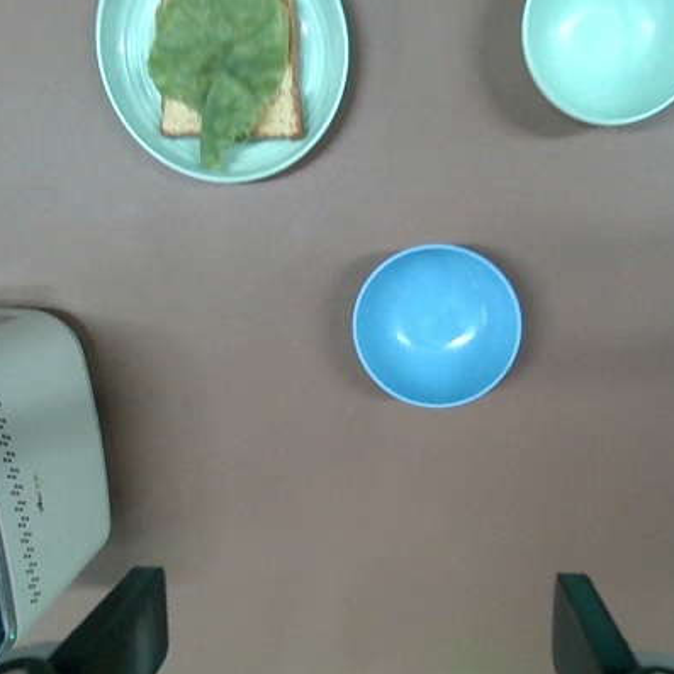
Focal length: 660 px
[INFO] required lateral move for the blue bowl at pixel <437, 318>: Right.
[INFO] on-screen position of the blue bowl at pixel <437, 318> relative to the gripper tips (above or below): Above.
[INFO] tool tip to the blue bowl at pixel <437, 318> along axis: 410 mm.
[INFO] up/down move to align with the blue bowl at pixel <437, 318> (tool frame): 63 mm up.
